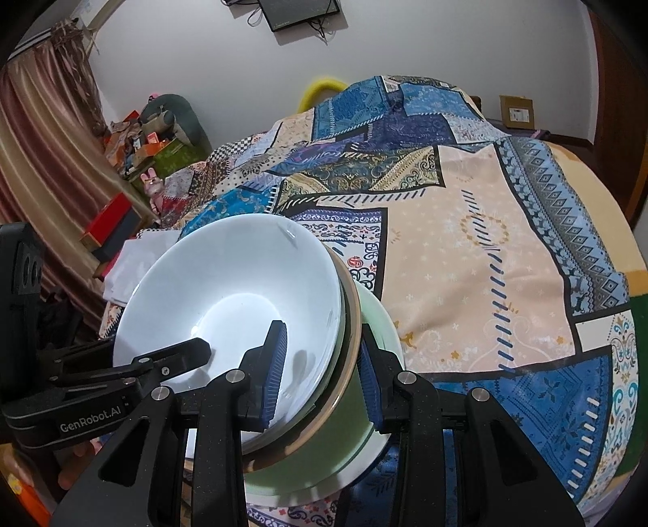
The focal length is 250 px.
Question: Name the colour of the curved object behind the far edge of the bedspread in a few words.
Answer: bright yellow

Question: Hey, which is nearer the camera, the patchwork bedspread at <486, 251> or the green plate at <373, 442>?
Answer: green plate

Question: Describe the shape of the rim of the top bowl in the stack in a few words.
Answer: round, circular

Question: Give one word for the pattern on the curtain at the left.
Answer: striped

